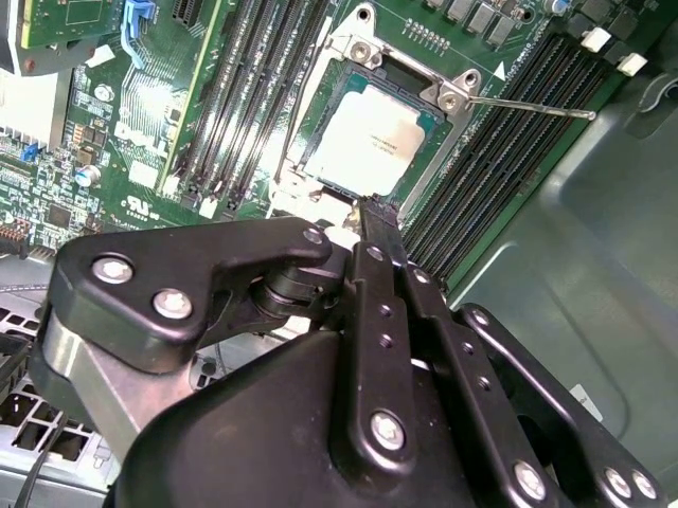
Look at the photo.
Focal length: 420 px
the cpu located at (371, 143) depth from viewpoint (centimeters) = 19.7
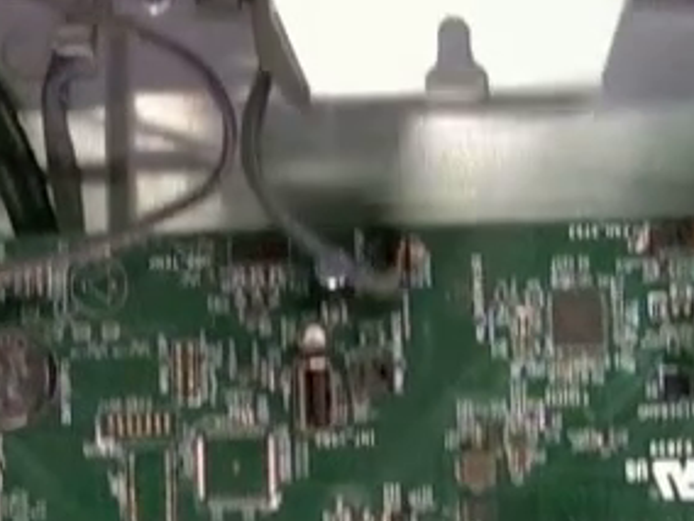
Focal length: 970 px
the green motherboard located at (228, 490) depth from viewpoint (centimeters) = 20.3
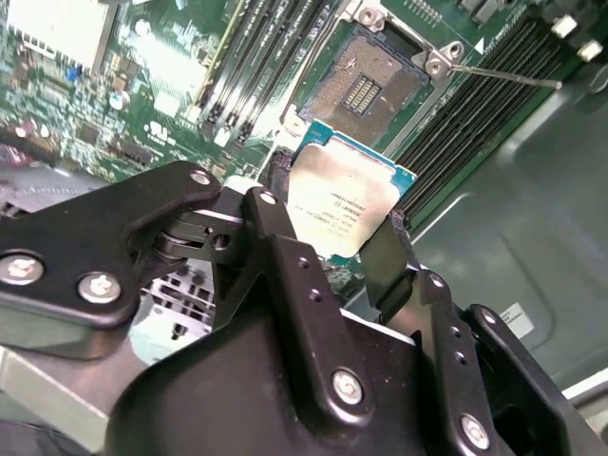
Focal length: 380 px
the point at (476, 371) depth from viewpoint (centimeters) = 8.4
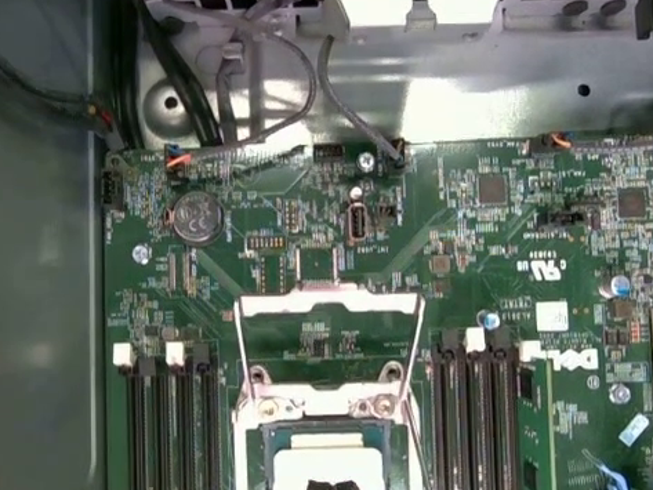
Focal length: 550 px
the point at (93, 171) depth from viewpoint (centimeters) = 22.0
